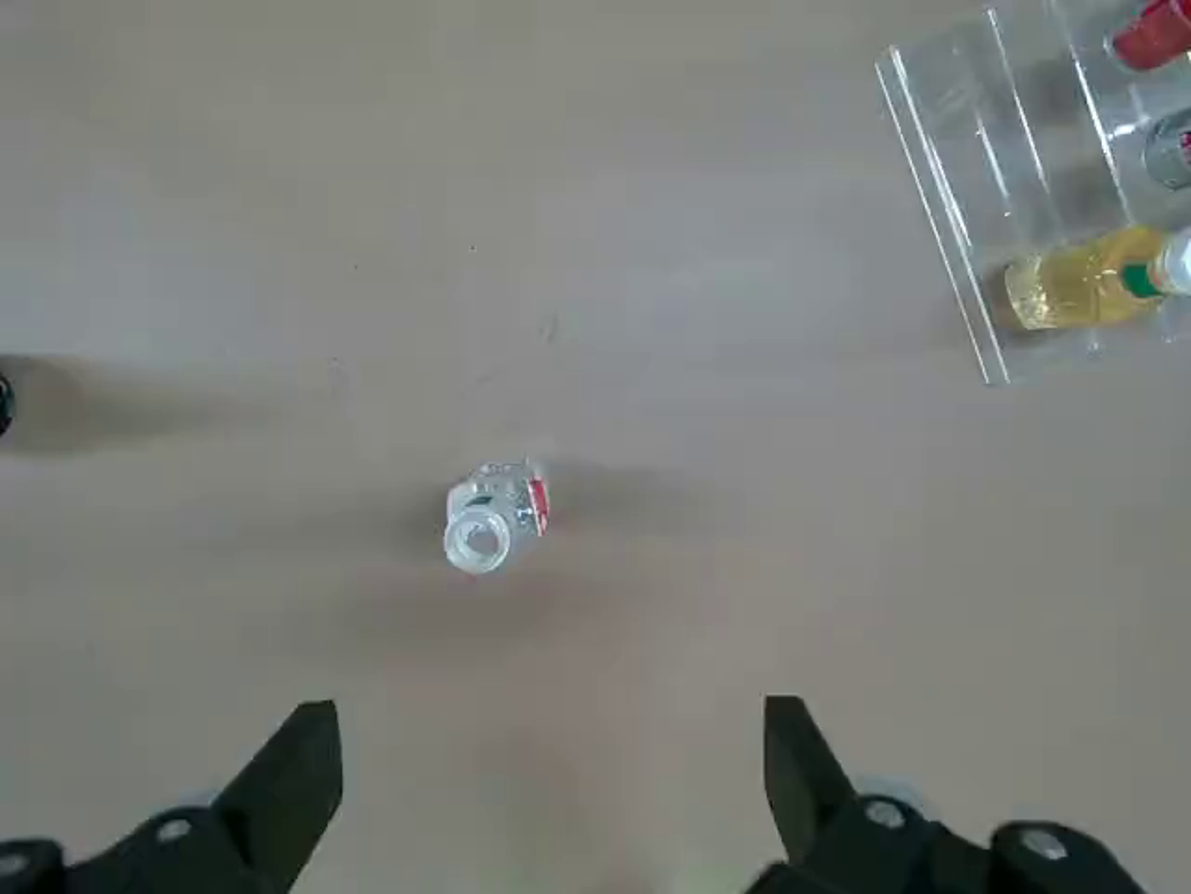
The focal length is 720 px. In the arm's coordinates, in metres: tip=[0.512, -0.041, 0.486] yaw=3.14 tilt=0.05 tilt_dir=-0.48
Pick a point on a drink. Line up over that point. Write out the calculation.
Drink: pixel (488, 522)
Spot straight below the gripper: (613, 460)
Error right in the image ≈ -0.073 m
Error up in the image ≈ -0.016 m
Image right, in the arm's axes = (cos(yaw), sin(yaw)) = (cos(3.14), sin(3.14)) = (-1.000, 0.002)
Image up, in the arm's axes = (-sin(yaw), cos(yaw)) = (-0.002, -1.000)
Move = error right × image right + error up × image up = -0.073 × (-1.000, 0.002) + (-0.016) × (-0.002, -1.000) = (0.073, 0.016) m
Target = tip + move = (0.512, -0.041) + (0.073, 0.016) = (0.585, -0.025) m
Length of the move = √(0.073² + 0.016²) = 0.075 m
Lined up to begin with (within 0.02 m)? 0.075 ≥ 0.02, so no
